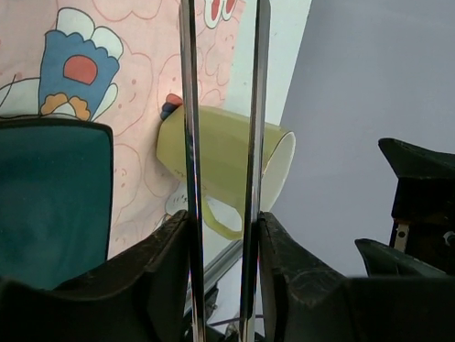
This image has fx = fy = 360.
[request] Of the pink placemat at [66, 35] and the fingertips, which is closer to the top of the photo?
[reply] The pink placemat at [66, 35]
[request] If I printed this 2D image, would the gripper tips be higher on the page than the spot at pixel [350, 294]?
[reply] Yep
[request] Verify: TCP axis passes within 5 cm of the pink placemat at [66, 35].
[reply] Nope
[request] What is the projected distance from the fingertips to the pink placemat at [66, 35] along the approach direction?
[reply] 11.5 cm
